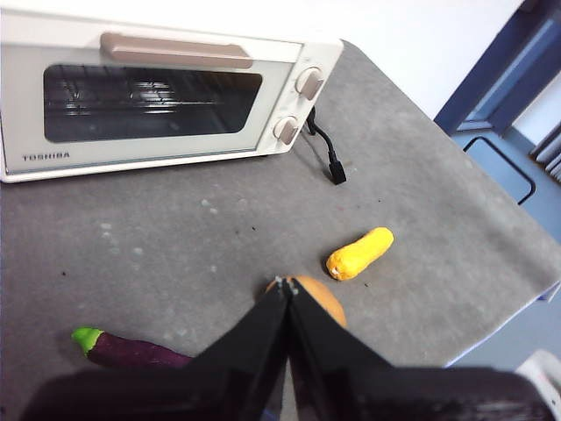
- Quick sanity check: the point at (17,297) more than 0.2 m out from the camera?
= Yes.
- Can you estimate how far the point at (17,297) is from the point at (319,316), in m? Leave out the unit.
= 0.354
- Work out how far the point at (252,217) is from the point at (118,26). [m] Leave out the unit.
= 0.268
- Estimate how far from the lens the point at (319,316) is. [m] Leave out the unit.
= 0.101
- Give the depth of the point at (118,26) relative to the camera. [m] Leave out the unit.
= 0.325
- Which one's further back, the point at (465,190) or the point at (405,285)?
= point at (465,190)
- How far apart, point to point, are the point at (405,285) and the point at (407,229), in m? Leave out the unit.
= 0.116
